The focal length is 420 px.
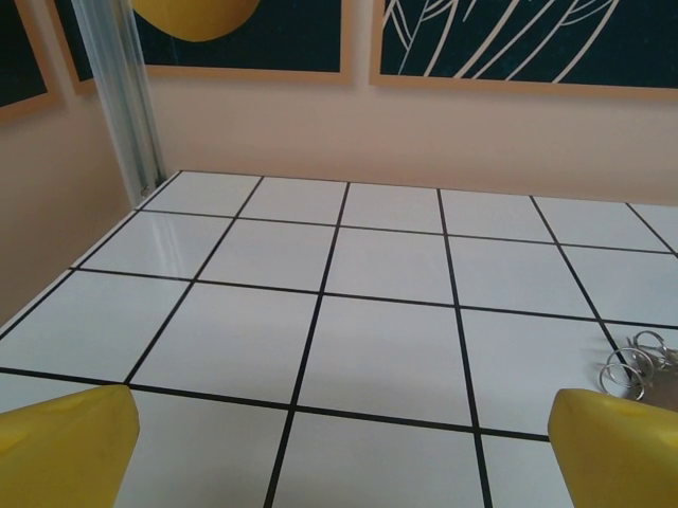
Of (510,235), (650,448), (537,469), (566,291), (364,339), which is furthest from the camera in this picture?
(510,235)

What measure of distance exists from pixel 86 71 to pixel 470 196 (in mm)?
415

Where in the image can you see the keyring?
(634, 367)

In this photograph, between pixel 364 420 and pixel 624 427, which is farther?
pixel 364 420

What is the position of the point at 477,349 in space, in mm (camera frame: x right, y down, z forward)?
(90, 60, 269)

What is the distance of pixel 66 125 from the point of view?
39.4 centimetres

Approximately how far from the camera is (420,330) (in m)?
0.283

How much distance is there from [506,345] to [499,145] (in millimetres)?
264

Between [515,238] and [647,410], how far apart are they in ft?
1.069

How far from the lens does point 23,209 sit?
1.141 ft

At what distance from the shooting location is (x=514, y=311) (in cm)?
30.0

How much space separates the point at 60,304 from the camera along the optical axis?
0.979ft

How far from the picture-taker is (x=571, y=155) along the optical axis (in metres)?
0.449

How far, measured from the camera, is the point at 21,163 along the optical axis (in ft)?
1.137

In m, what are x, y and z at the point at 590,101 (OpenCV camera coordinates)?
(0.257, -0.158, 0.421)

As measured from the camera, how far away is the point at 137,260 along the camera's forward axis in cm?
34.5

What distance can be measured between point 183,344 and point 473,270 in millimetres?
226

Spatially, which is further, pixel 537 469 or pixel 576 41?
pixel 576 41
